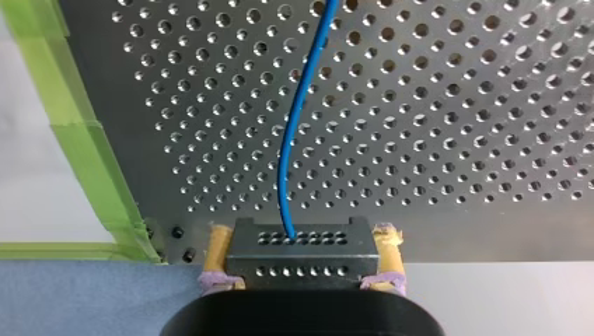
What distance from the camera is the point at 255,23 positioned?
0.873 ft

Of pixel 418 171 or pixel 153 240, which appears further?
pixel 153 240

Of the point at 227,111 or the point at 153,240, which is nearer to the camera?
the point at 227,111

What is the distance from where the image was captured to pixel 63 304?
1.561 ft

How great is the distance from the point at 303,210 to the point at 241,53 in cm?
13.6

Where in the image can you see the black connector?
[294, 242]

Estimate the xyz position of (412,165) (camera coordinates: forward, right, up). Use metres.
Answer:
(0.312, 0.084, 0.010)

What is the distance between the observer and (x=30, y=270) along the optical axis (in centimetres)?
45.7

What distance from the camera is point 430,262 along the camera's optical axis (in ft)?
1.201

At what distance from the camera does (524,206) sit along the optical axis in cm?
32.0

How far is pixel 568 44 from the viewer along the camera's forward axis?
0.821 feet

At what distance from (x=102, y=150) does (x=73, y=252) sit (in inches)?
5.73

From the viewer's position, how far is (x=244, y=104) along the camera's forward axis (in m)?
0.302

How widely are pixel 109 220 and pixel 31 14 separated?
182 millimetres

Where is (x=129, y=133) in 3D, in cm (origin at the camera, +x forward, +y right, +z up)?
(32.7, -13.1, 3.6)

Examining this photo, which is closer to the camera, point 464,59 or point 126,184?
point 464,59

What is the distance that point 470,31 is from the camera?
0.254 m

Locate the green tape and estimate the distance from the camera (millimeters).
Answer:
(77, 147), 341 millimeters

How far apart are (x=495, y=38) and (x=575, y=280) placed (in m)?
0.231
